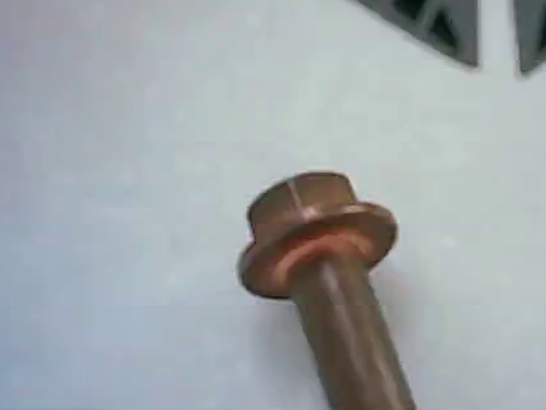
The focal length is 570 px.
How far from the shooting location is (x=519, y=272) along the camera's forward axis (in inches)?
8.14

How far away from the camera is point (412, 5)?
0.234 feet

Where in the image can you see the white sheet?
(64, 259)

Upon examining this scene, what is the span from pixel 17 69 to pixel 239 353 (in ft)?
0.438

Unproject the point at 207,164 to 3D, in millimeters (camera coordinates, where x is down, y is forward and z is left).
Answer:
(-14, 198, 22)

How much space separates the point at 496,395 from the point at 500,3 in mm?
160

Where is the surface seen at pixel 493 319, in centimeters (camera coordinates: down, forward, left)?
(4.4, 21.9, -8.5)

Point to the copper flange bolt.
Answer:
(322, 245)

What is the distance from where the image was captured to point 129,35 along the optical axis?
0.588 ft

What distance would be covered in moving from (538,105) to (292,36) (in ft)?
0.266

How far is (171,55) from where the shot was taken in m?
0.181

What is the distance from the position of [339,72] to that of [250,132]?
0.036 meters

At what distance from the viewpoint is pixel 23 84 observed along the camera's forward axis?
19.0 centimetres

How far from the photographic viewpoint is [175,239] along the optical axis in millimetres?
214

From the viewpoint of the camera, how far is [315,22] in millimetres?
172

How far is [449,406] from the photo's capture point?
0.244m
